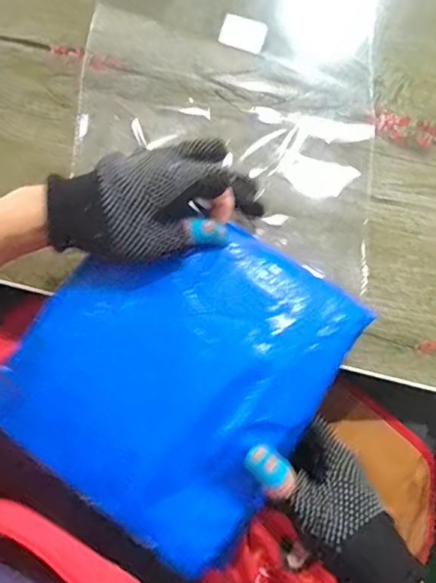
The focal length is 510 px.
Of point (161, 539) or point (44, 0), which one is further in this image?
point (44, 0)

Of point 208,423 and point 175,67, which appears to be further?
point 175,67

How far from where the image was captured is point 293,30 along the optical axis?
1.510 ft

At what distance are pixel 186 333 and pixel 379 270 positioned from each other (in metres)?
0.183

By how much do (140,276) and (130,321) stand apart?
0.103 ft

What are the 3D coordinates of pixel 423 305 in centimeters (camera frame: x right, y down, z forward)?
(17.1, 1.1, 42.7)

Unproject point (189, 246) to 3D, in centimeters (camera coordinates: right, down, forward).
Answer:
(-2.0, -3.2, 35.6)

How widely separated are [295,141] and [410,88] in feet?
0.383

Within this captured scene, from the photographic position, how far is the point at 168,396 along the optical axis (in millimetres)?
337

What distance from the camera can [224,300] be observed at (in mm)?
357

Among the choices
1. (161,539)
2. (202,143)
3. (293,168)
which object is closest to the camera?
(161,539)

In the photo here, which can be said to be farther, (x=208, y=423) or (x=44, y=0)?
(x=44, y=0)

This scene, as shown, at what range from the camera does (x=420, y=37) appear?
0.456 metres

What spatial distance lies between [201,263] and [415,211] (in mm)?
203

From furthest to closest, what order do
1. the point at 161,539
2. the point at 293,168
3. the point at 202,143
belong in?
the point at 293,168, the point at 202,143, the point at 161,539

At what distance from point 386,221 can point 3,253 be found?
0.304 m

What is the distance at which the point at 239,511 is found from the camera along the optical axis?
1.082 feet

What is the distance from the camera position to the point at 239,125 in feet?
1.480

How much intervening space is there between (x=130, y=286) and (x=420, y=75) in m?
0.326

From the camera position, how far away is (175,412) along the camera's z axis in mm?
333

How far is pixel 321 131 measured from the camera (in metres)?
0.446

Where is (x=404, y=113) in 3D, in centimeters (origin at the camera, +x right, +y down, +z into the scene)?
(16.7, -16.0, 44.9)

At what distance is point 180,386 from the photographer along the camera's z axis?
33.9cm
